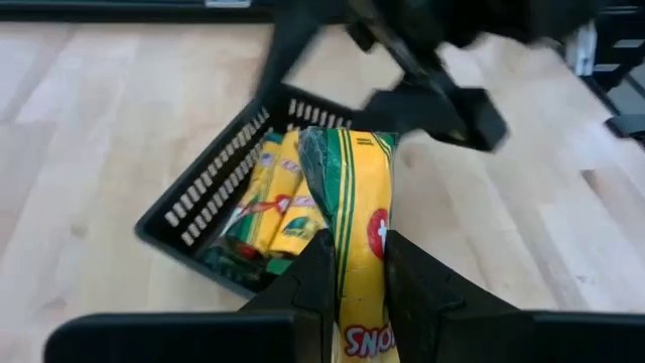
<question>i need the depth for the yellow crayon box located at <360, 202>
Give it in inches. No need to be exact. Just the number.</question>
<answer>4</answer>
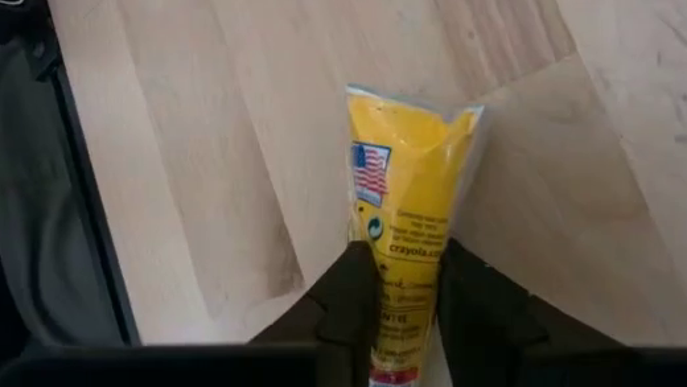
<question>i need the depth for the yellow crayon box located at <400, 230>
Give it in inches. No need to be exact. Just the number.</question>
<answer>3</answer>
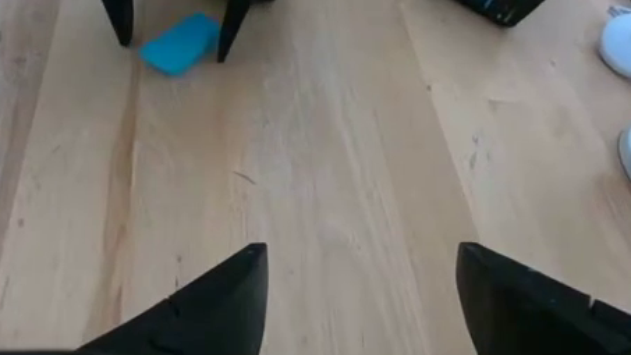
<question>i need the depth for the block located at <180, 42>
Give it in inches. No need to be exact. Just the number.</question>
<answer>11</answer>
